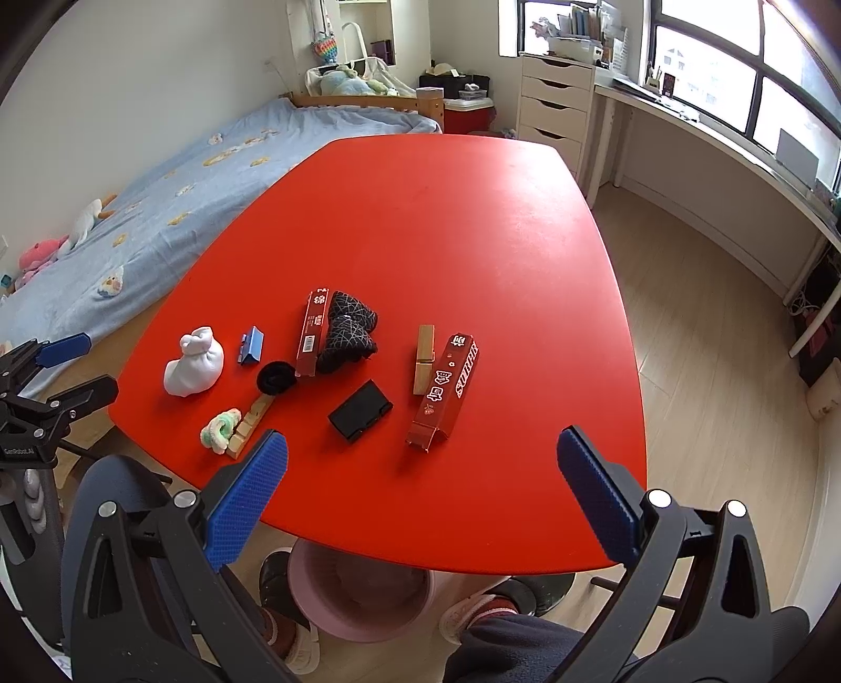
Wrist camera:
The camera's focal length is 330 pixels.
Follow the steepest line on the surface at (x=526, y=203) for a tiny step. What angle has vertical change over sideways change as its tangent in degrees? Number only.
0
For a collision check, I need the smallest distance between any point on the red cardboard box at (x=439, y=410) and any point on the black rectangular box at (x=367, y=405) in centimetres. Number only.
2.2
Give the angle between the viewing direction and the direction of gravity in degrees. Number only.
38
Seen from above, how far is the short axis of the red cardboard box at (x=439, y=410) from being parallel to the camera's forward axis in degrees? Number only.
69
